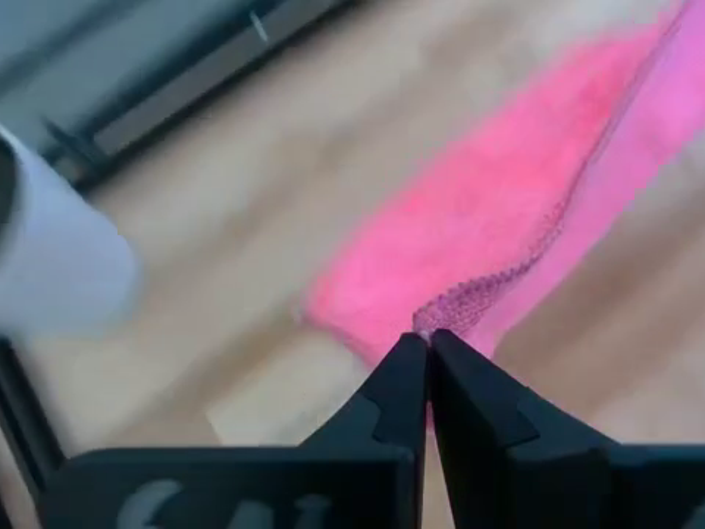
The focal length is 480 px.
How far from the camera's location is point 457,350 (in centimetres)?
9.1

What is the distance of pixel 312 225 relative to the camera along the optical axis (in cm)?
40.7

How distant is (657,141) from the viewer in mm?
377

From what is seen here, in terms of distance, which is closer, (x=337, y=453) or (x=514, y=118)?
(x=337, y=453)

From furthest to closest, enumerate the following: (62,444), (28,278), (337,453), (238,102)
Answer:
(238,102)
(62,444)
(28,278)
(337,453)

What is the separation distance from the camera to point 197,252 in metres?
0.42

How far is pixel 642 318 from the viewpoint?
0.34 meters

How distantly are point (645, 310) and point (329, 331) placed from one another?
23.8 centimetres

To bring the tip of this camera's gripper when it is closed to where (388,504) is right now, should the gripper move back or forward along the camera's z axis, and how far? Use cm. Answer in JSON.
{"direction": "back", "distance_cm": 7.3}

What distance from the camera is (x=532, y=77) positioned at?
418 millimetres

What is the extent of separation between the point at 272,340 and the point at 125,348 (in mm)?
126

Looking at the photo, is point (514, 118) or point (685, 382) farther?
point (514, 118)

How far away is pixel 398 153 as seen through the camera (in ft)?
1.36

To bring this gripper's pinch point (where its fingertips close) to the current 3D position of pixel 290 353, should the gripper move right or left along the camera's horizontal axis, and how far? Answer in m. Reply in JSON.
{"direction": "left", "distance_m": 0.065}

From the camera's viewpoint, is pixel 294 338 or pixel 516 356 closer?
pixel 516 356

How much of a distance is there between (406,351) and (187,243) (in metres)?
0.37

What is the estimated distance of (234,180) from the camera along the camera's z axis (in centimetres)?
43.5

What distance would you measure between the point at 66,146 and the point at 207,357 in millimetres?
247

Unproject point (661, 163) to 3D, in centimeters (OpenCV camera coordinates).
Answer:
(25.2, -8.2, 37.1)

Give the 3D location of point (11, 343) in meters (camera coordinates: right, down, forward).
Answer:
(-0.292, 0.067, 0.421)

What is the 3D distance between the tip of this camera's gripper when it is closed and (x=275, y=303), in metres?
0.29

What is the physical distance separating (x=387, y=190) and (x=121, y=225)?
242mm

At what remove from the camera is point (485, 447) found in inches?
2.52

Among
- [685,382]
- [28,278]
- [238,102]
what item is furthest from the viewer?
[238,102]

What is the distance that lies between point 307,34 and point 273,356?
0.31m

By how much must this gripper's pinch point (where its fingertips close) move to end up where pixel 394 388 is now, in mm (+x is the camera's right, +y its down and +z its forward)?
(-10, -1, -34)

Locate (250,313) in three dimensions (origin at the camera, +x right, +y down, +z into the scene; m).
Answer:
(-0.082, 0.040, 0.392)
